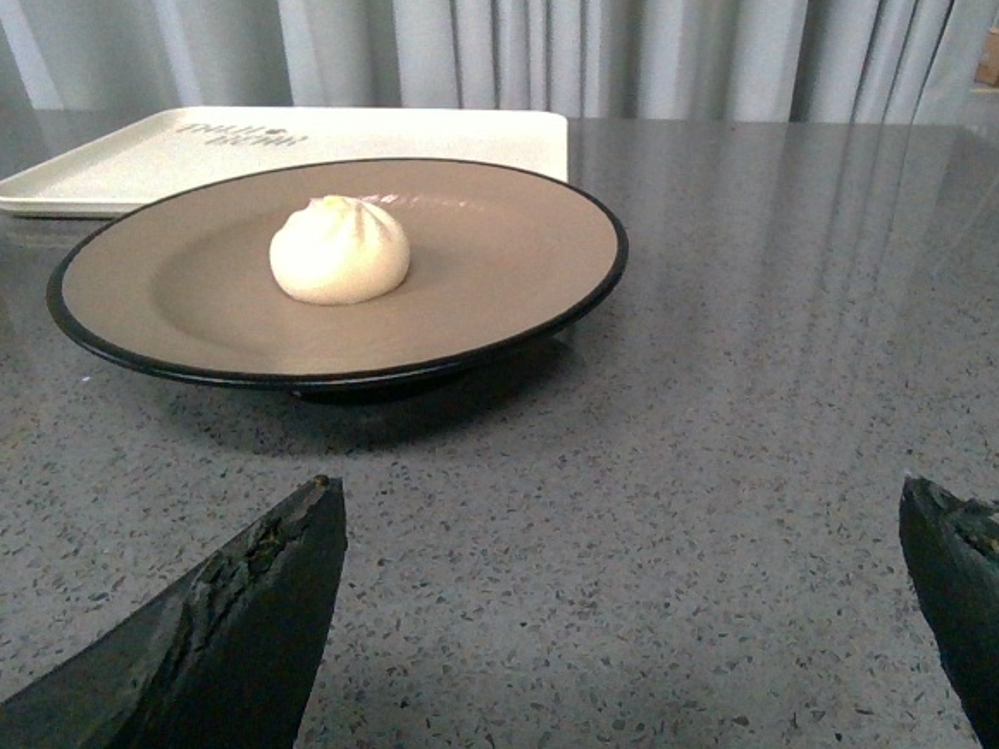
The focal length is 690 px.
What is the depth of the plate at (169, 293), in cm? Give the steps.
Actual size ≈ 20.7 cm
Edges: (49, 301), (625, 251)
Apparent size = sqrt((625 - 49)^2 + (301 - 251)^2) = 578 px
Distance = focal length * actual size / apparent size = 690 * 20.7 / 578 = 24.7 cm
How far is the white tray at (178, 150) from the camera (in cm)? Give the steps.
Actual size ≈ 41.3 cm
Edges: (25, 171), (566, 128)
Apparent size = sqrt((566 - 25)^2 + (171 - 128)^2) = 543 px
Distance = focal length * actual size / apparent size = 690 * 41.3 / 543 = 52.5 cm
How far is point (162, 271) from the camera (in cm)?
28.3
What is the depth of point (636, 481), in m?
0.23
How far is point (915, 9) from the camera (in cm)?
63.8
